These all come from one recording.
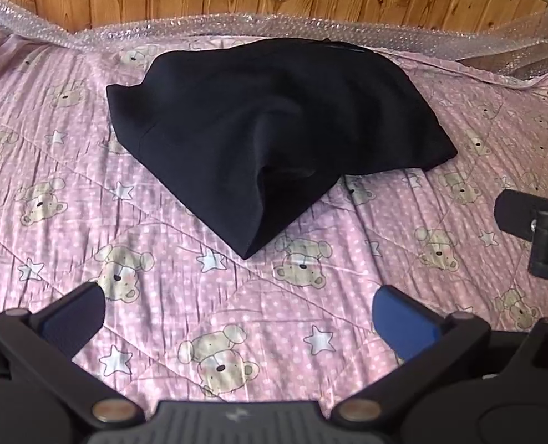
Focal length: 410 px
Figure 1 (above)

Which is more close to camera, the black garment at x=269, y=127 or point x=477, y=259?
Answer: The black garment at x=269, y=127
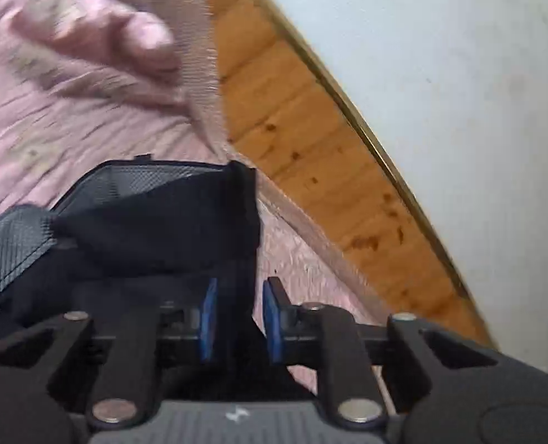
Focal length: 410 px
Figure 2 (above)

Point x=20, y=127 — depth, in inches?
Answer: 12.3 inches
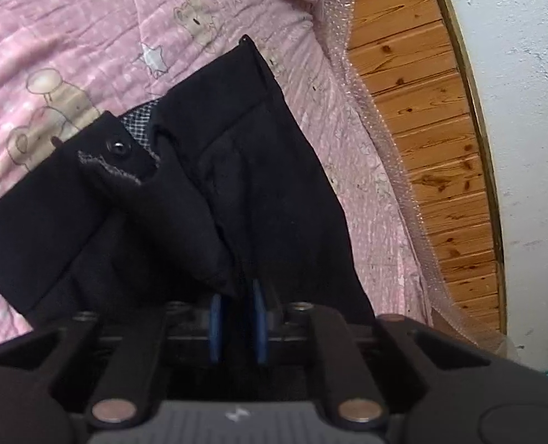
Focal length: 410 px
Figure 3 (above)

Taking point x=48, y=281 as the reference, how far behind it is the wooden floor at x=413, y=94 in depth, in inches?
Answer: 21.0 inches
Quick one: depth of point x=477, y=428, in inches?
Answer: 2.1 inches
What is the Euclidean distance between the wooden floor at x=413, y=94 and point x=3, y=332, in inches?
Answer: 27.9 inches
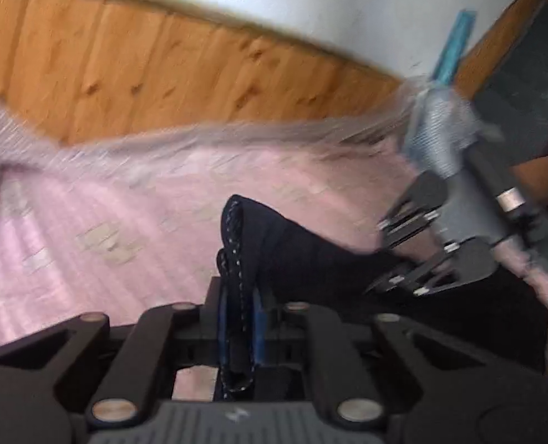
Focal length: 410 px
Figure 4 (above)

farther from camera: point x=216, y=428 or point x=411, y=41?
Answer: Point x=411, y=41
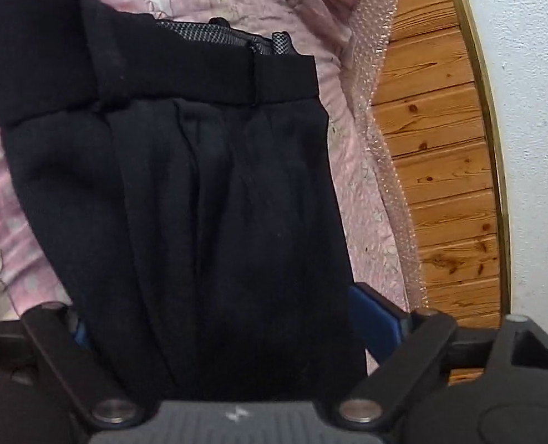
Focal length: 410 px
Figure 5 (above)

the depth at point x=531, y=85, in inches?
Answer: 21.2 inches
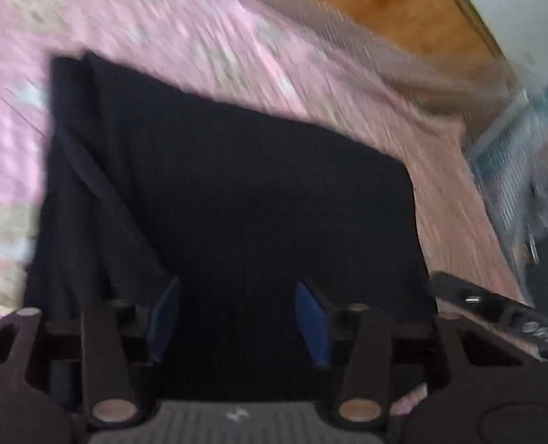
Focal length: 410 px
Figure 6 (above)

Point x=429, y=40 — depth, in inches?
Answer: 24.6 inches
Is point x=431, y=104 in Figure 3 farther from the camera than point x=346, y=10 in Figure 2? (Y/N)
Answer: Y
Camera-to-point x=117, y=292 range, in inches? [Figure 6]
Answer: 6.9 inches
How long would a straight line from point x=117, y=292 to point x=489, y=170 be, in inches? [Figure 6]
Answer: 37.6 inches
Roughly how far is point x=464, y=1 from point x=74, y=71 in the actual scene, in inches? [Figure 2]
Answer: 24.2 inches
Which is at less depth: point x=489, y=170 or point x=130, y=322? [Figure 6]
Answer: Point x=130, y=322
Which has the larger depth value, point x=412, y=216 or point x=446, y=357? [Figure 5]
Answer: Point x=412, y=216
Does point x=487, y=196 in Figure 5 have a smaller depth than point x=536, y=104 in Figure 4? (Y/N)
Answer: Y
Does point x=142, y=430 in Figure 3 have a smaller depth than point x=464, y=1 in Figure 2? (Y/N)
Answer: Y
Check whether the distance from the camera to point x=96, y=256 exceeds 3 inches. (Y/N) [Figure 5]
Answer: Y
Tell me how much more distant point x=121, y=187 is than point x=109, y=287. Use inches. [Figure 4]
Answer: 4.8 inches
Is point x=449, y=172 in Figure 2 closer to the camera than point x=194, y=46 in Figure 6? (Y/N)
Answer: N
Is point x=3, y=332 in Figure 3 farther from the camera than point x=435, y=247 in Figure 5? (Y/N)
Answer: N
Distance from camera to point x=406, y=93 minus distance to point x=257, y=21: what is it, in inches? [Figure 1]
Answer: -4.7 inches
